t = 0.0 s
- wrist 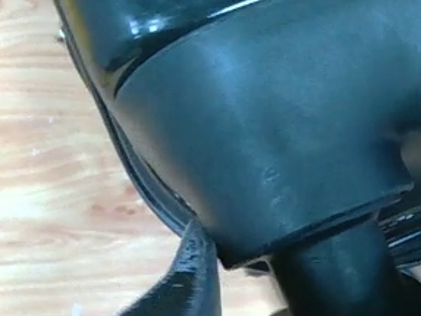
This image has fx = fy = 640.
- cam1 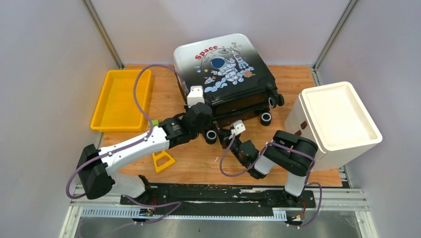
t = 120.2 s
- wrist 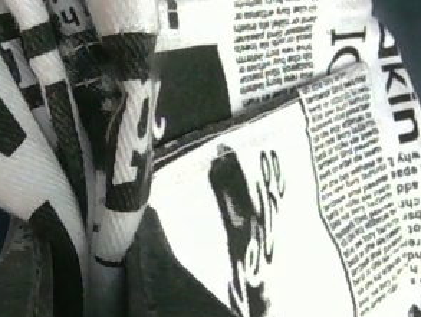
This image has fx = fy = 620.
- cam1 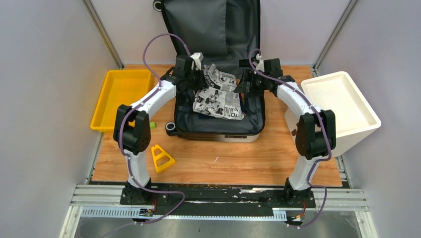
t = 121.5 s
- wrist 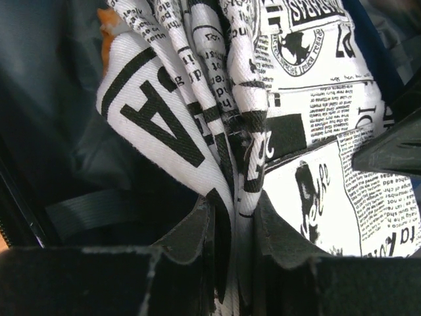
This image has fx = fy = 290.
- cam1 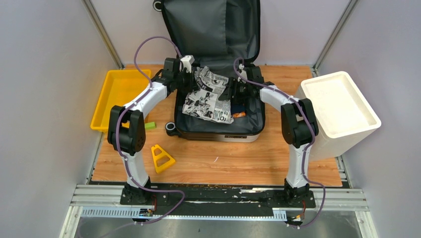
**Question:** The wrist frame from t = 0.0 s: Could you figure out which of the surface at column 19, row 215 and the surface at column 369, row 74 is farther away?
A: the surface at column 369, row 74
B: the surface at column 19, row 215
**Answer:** B

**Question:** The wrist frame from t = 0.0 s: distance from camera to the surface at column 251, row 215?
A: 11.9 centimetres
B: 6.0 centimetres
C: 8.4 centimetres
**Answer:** A

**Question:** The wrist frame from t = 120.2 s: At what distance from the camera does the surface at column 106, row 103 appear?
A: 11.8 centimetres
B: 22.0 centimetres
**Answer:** A

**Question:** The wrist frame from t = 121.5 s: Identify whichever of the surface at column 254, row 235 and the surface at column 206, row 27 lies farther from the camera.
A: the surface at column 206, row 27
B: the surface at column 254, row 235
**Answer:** A

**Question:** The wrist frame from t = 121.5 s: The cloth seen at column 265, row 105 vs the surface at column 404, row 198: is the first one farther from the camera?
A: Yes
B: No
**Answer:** B

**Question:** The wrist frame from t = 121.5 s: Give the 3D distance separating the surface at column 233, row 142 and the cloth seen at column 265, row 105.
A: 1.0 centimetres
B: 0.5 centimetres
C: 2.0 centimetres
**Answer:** C

